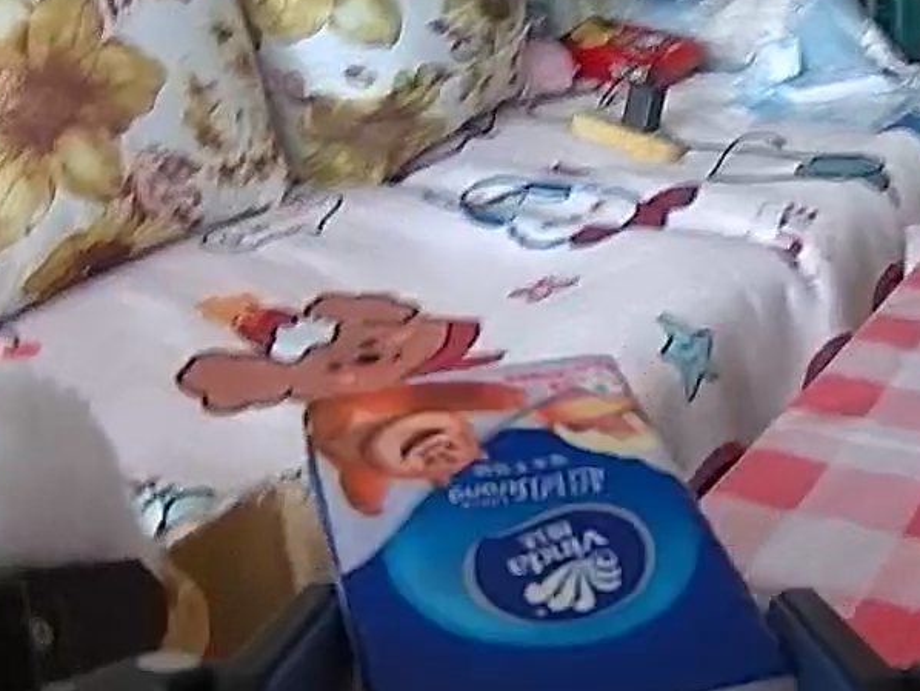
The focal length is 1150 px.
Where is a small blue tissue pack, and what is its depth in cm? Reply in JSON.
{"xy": [568, 664], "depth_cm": 11.5}
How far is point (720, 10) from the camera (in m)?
1.741
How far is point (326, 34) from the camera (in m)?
1.229
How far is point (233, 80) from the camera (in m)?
1.108
